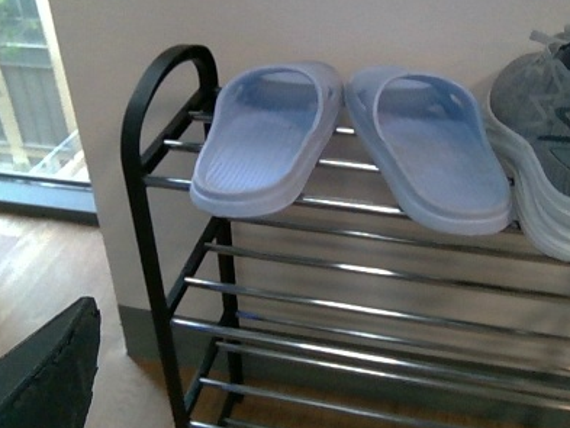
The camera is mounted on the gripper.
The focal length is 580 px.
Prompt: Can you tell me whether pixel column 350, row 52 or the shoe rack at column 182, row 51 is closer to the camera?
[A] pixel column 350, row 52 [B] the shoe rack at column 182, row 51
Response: [B]

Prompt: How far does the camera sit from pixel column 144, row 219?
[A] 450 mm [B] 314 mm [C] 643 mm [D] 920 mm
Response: [A]

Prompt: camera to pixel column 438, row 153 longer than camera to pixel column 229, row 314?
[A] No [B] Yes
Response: [A]

